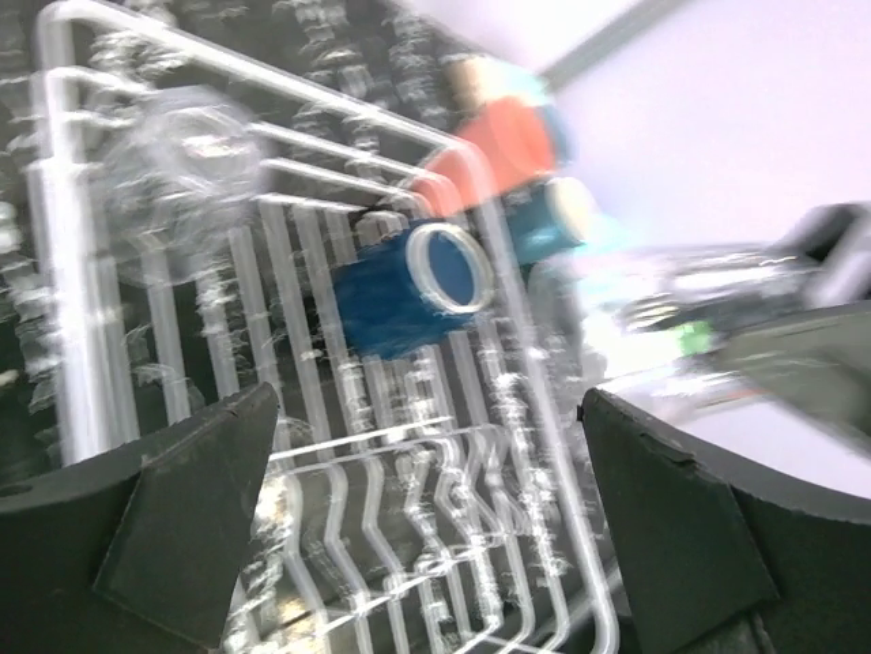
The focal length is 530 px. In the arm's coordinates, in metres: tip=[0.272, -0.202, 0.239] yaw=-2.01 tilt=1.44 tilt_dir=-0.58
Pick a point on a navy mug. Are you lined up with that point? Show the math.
Navy mug: at (408, 286)
Where the gripper would land if lowered straight down: (131, 509)
Offset right in the image ≈ 0.103 m
Offset up in the image ≈ 0.149 m
Image right, in the arm's axes = (cos(yaw), sin(yaw)) = (cos(-2.01), sin(-2.01)) = (-0.425, -0.905)
Image up, in the arm's axes = (-sin(yaw), cos(yaw)) = (0.905, -0.425)
Move = offset right * image right + offset up * image up = 0.103 * (-0.425, -0.905) + 0.149 * (0.905, -0.425) = (0.091, -0.157) m
Goal = tip + move = (0.272, -0.202) + (0.091, -0.157) = (0.363, -0.359) m
Length of the move = sqrt(0.091^2 + (-0.157)^2) = 0.181 m
Lined up (within 0.02 m)? 0.181 >= 0.02, so no
